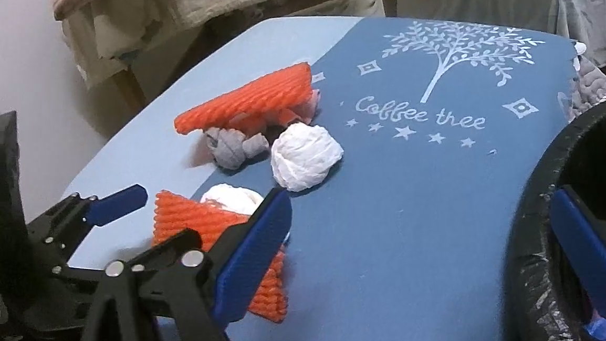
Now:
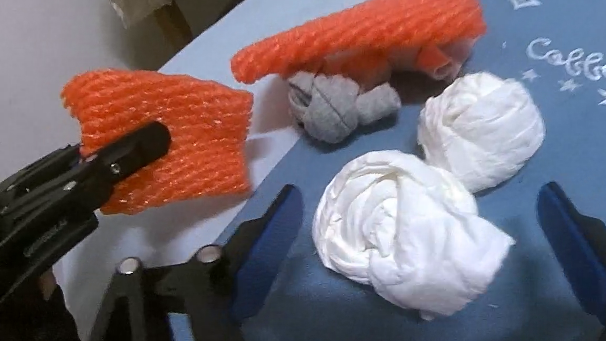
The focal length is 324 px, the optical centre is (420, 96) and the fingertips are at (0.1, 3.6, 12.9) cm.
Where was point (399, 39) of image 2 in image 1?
[259, 107]
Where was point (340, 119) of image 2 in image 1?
[232, 154]
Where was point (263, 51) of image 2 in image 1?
[190, 116]
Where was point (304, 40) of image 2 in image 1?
[211, 109]
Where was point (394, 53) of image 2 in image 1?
[266, 114]
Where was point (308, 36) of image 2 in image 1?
[213, 107]
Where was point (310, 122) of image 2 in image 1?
[217, 156]
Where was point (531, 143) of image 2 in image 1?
[325, 161]
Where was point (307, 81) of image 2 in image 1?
[215, 133]
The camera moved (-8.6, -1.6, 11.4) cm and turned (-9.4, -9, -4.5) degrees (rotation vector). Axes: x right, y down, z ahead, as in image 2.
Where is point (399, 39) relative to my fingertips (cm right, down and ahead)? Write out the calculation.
Match in image 1: (259, 107)
Lens distortion: too large to triangulate
Depth: about 15.7 cm
Right of the camera = (x - centre x) * depth / focal length = (399 - 420) * 15.7 / 324 = -1.0 cm
Down from the camera = (y - centre y) * depth / focal length = (39 - 96) * 15.7 / 324 = -2.8 cm
From the fingertips = (right, down, depth) - fingertips = (-1.0, -2.8, 15.7) - (0.1, 3.6, 12.9) = (-1.1, -6.4, 2.8) cm
If I closed now, would that point be between the fingertips? no
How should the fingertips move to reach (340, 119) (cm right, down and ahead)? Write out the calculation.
Match in image 1: (232, 154)
Lens distortion: too large to triangulate
Depth: about 16.4 cm
Right of the camera: about -4.2 cm
Down from the camera: about 1.2 cm
From the fingertips = (right, down, depth) - fingertips = (-4.2, 1.2, 16.4) - (0.1, 3.6, 12.9) = (-4.3, -2.4, 3.5) cm
If I closed now, would that point be between the fingertips? no
